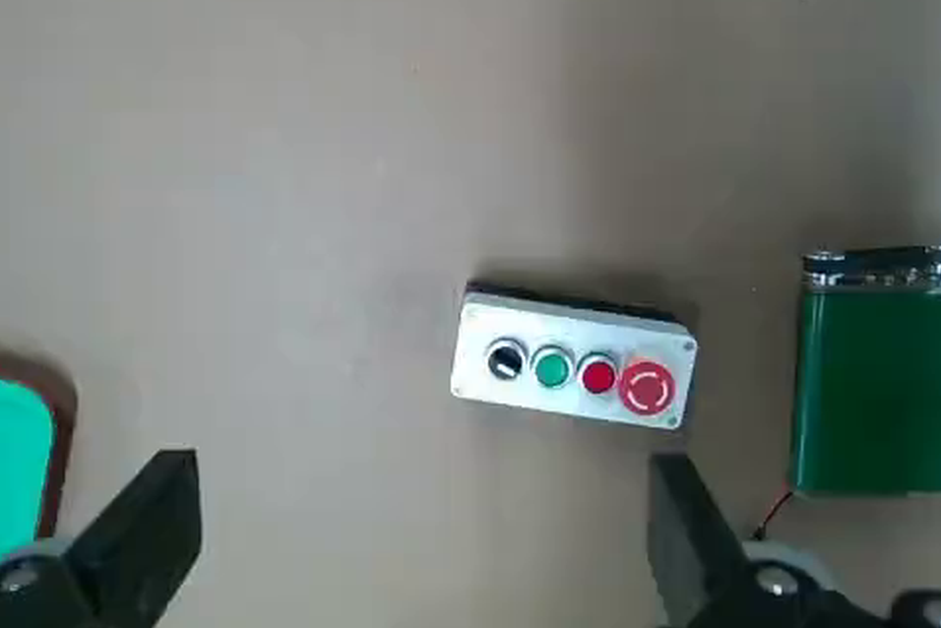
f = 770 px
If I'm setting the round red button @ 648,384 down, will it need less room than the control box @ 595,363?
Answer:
yes
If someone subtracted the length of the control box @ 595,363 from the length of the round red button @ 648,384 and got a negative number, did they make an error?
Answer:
no
